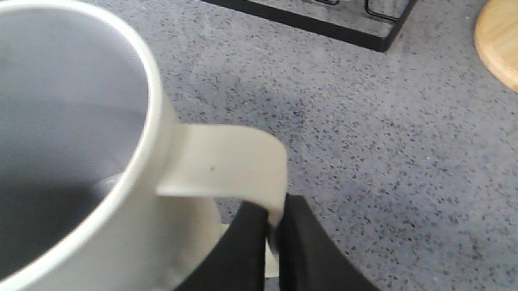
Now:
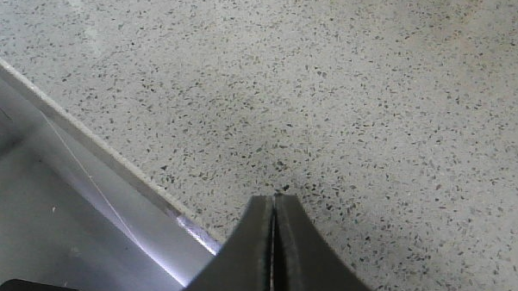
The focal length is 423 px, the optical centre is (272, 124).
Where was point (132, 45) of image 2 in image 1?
out of view
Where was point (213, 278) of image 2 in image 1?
on the gripper
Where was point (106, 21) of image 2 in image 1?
out of view
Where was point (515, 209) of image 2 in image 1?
out of view
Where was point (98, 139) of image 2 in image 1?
out of view
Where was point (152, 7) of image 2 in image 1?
out of view
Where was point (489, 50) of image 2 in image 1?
out of view
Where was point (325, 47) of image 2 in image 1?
out of view
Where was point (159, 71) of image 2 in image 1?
out of view
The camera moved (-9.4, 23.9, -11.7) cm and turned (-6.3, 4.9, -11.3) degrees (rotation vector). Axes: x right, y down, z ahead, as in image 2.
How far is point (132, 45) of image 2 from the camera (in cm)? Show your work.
Same point in image 1: out of view, so can't triangulate
Estimated depth: about 26.9 cm
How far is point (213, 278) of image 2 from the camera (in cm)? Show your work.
Same point in image 1: it moves with the camera, so can't triangulate
Estimated depth: about 7.5 cm
